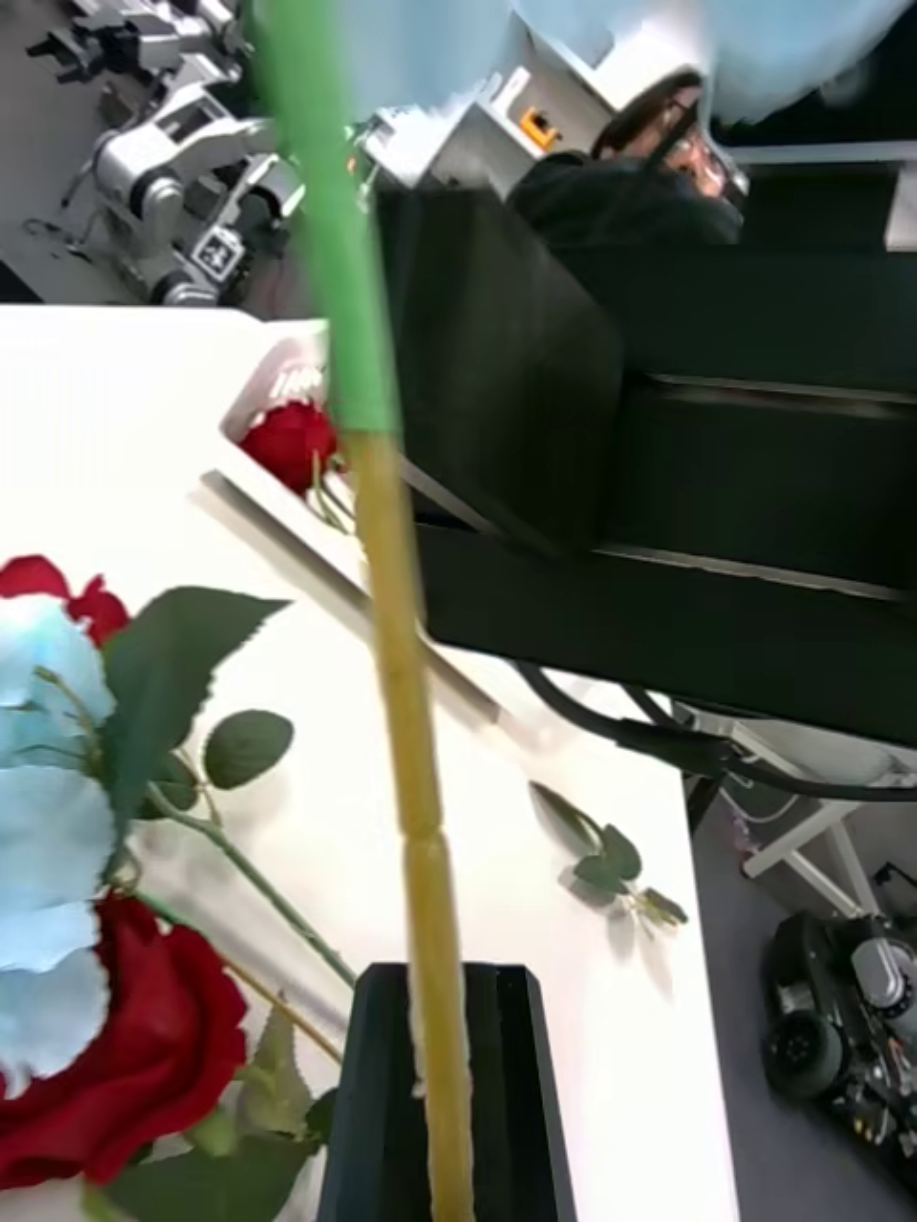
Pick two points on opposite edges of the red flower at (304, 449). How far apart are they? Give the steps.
Actual span ≈ 6.1 cm
Edge pixels: (267, 417), (326, 468)
Span in pixels = √((326 − 267)² + (468 − 417)²) = 78 px
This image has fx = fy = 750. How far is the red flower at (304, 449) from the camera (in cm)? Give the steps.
Distance from the camera = focal length × actual span ÷ span in pixels = 750 × 6.1 ÷ 78 = 58.7 cm
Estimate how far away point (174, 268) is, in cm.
199.4
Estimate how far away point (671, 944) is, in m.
0.548
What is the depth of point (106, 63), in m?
1.677
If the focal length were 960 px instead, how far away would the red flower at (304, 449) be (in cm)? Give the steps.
Distance from the camera = focal length × actual span ÷ span in pixels = 960 × 6.1 ÷ 78 = 75.1 cm
